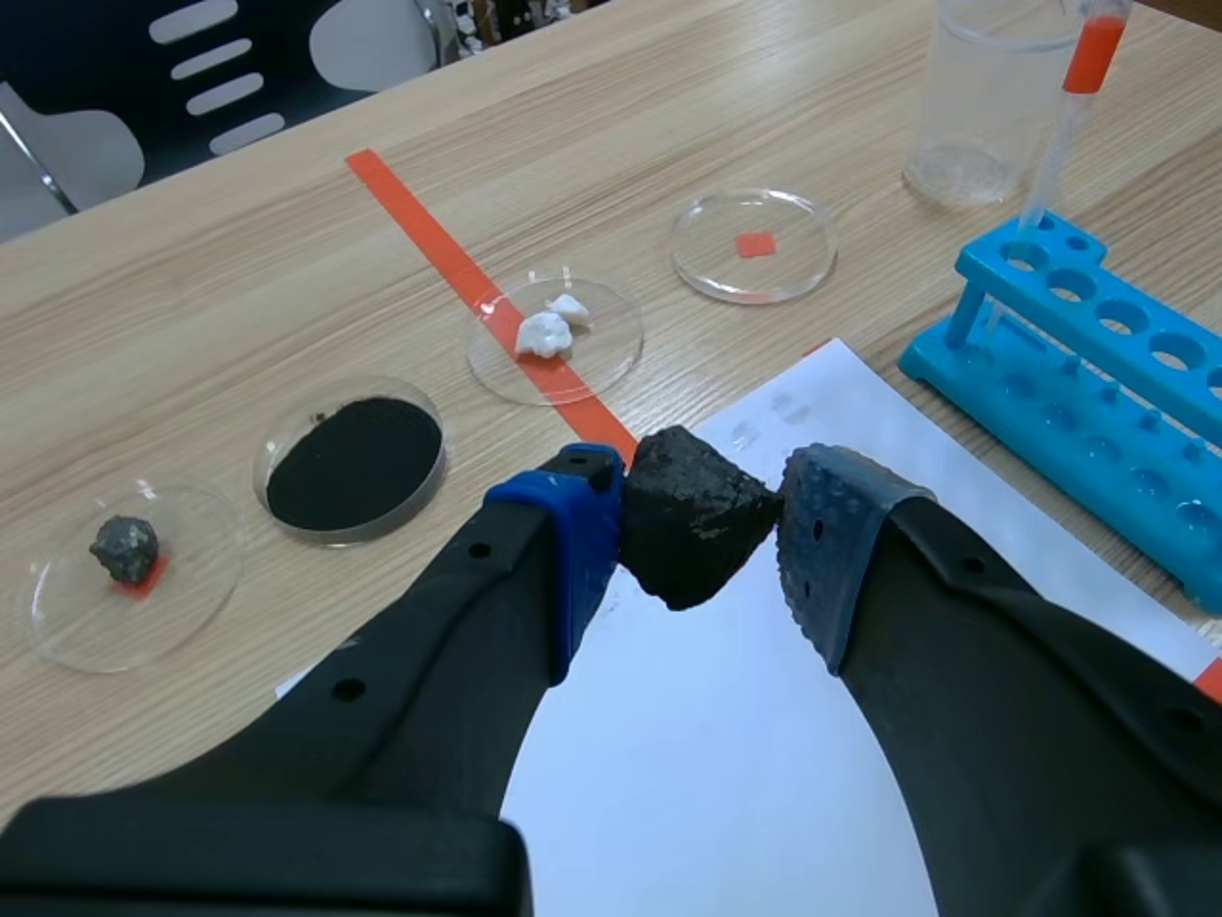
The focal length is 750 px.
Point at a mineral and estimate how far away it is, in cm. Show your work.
Location: (690, 512)
Edge pixels: (638, 582), (725, 459)
Size in the image = √((725 − 638)² + (582 − 459)²) = 151 px
Actual size ≈ 3.0 cm
Distance = focal length × actual size ÷ size in the image = 750 × 3.0 ÷ 151 = 14.9 cm
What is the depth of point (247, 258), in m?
0.448
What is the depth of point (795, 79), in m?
0.523
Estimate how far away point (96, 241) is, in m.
0.467
